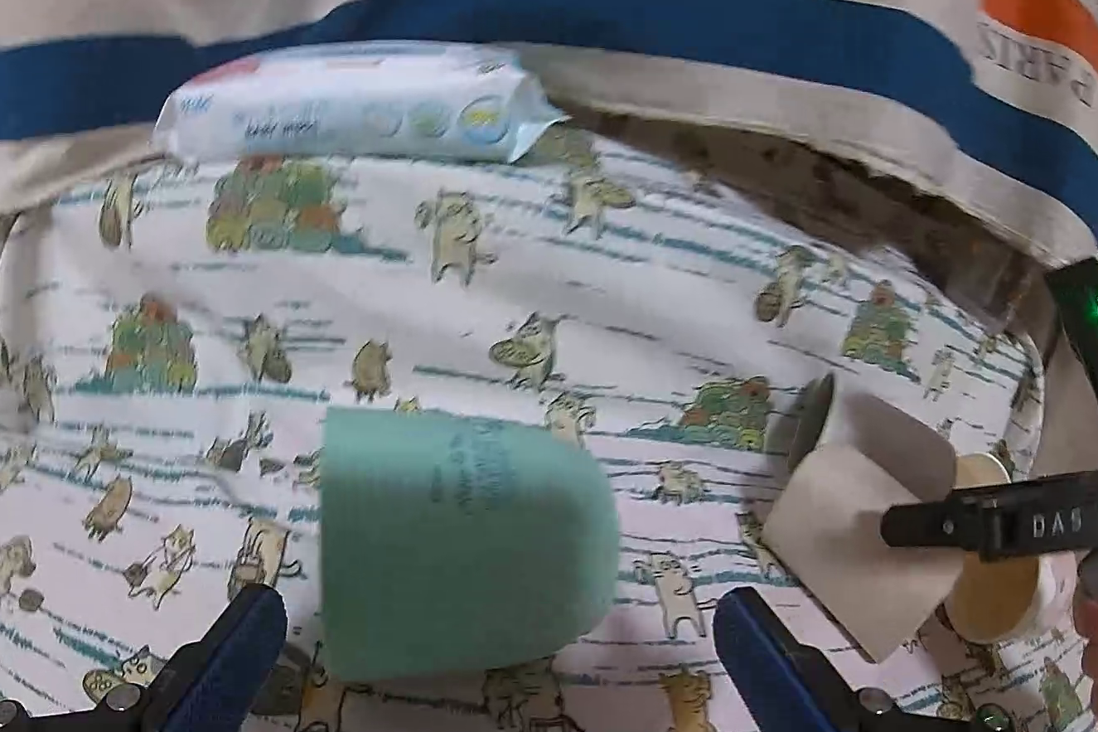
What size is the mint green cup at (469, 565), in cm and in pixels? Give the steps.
Physical size ≈ 7.9 cm
Edges: (468, 418), (470, 669)
Size in the image = √((470 − 468)² + (669 − 418)²) = 251 px
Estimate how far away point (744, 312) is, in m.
0.276
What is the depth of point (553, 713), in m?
0.168
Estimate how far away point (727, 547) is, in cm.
25.1
